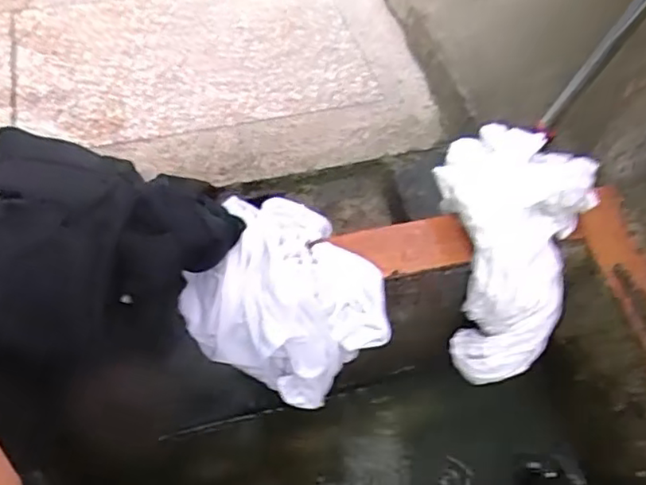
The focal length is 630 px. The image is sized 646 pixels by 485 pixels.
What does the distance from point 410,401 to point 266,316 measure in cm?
32.2

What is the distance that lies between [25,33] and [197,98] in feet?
1.736

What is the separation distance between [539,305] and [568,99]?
390mm

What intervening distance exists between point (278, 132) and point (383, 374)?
86.4 cm

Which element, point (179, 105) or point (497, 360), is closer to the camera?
point (497, 360)

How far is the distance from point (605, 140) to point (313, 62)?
988 mm

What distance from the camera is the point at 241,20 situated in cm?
164.7

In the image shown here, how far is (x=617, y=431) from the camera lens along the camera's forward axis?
0.624 metres

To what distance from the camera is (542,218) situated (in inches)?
22.22

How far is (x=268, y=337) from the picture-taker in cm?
49.8

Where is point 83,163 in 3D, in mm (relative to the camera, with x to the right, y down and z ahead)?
(-201, -66, 529)

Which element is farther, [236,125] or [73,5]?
[73,5]

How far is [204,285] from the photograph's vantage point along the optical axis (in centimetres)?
51.8

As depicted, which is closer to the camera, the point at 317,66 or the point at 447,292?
the point at 447,292

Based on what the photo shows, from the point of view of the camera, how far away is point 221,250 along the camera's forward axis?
0.476m

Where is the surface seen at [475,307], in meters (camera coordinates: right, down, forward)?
(0.143, 0.061, 0.592)

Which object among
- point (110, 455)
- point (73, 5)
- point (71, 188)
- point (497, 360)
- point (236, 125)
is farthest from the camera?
point (73, 5)

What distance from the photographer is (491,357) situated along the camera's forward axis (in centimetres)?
59.9

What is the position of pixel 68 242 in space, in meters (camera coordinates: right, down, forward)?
(-0.185, 0.000, 0.459)

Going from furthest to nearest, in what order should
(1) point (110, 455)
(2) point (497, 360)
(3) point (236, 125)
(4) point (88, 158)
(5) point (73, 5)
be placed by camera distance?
(5) point (73, 5) > (3) point (236, 125) > (1) point (110, 455) > (2) point (497, 360) > (4) point (88, 158)

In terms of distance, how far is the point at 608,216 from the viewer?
643 millimetres

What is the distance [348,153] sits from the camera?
4.871 feet

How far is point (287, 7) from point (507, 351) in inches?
51.46
